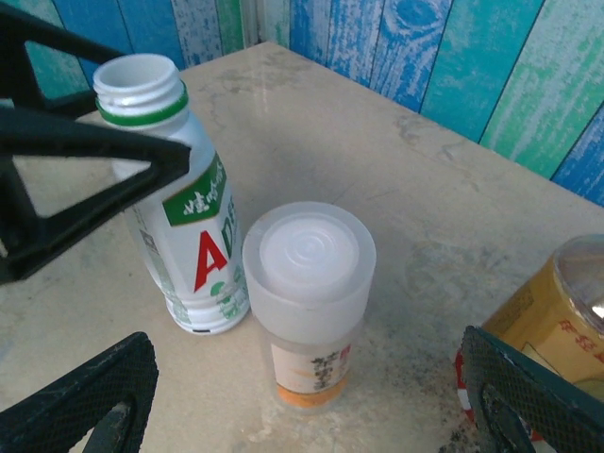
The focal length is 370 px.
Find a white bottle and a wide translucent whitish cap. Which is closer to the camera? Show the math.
White bottle: at (183, 226), depth: about 20.0 cm
Wide translucent whitish cap: at (309, 252), depth: about 15.6 cm
Comparison: 15.6 < 20.0
Closer to the camera: wide translucent whitish cap
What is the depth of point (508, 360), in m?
0.074
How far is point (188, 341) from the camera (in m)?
0.288
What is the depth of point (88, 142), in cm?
12.0
